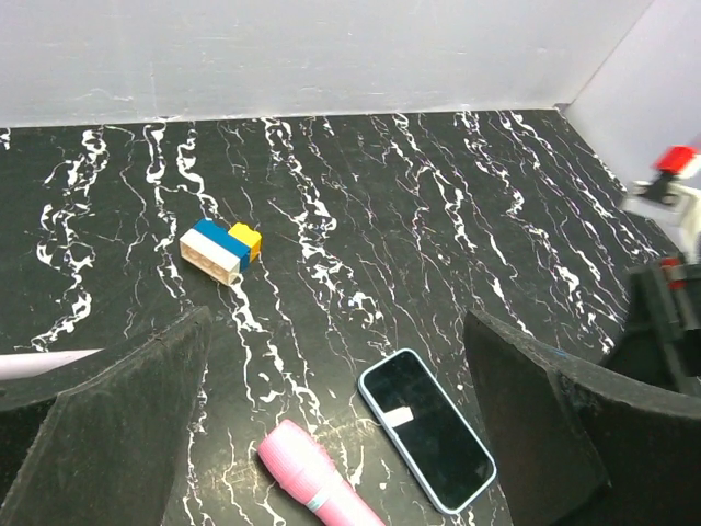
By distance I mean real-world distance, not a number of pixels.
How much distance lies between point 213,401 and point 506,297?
0.375 metres

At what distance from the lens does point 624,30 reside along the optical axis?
753 mm

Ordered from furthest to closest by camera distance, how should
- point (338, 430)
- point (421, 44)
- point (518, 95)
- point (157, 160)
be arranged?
point (518, 95), point (421, 44), point (157, 160), point (338, 430)

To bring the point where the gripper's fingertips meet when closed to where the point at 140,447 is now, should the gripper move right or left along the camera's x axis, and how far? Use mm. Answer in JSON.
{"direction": "left", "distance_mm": 45}

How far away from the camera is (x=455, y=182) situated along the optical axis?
651 millimetres

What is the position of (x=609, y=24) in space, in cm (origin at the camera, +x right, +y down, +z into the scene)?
(46.0, -41.7, 73.0)

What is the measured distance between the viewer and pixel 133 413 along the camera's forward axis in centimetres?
9.5

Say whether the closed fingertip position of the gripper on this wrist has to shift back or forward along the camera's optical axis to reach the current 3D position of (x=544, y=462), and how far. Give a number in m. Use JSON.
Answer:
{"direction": "back", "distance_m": 0.057}

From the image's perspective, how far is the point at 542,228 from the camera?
2.109ft

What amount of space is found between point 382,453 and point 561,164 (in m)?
0.606

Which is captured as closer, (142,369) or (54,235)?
(142,369)

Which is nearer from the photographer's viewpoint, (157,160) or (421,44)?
(157,160)

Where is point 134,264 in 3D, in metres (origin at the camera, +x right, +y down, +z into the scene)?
(-0.220, -0.002, 0.452)

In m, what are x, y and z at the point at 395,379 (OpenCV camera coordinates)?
(0.055, 0.116, 0.439)

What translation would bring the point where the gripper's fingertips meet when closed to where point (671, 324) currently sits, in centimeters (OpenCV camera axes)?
(19.9, 1.7, 10.4)

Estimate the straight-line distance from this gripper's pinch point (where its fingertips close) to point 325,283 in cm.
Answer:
34.8

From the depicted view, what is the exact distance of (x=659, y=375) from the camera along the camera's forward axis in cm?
27.0

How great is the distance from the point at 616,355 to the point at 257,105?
53.7 cm

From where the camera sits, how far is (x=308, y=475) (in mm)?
343

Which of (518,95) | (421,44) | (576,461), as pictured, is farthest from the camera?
(518,95)

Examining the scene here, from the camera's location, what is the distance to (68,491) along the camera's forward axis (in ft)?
0.241

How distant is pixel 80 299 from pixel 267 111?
367mm

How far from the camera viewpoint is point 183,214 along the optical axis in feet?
1.645

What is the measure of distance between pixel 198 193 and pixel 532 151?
0.571 m

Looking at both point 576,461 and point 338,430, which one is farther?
point 338,430

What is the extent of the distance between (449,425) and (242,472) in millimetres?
203

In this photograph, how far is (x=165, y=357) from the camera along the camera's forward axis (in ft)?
0.370
